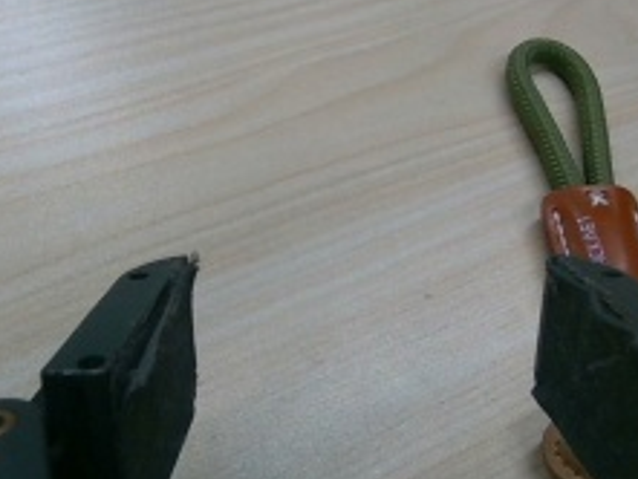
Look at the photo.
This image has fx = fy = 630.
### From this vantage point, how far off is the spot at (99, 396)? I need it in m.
0.065

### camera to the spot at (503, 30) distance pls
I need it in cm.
21.5

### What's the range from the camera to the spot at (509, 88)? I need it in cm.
19.1

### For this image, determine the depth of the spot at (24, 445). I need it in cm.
6.1

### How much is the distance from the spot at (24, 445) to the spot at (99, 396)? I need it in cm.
0.8

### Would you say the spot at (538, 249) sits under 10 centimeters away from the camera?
No.

